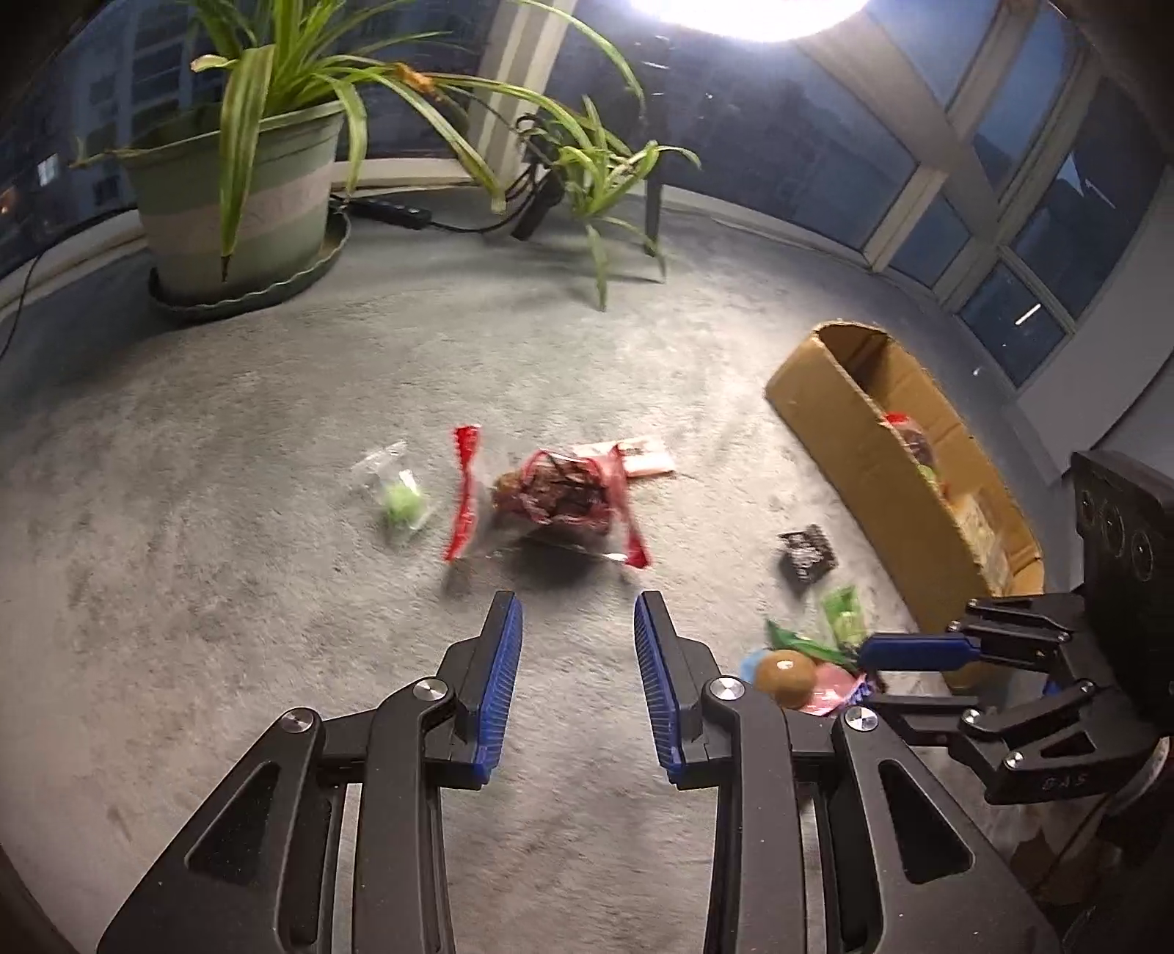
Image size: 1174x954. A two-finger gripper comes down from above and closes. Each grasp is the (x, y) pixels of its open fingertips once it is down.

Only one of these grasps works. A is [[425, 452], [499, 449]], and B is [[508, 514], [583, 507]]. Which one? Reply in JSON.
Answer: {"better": "A", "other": "misses"}

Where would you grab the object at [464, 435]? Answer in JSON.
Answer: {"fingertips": [[429, 468], [500, 462]]}

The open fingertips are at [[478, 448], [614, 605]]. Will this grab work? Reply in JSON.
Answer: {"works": true}

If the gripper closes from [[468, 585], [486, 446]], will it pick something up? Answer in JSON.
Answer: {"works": false, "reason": "slips"}

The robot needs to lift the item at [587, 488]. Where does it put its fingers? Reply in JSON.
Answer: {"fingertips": [[463, 477], [632, 573]]}

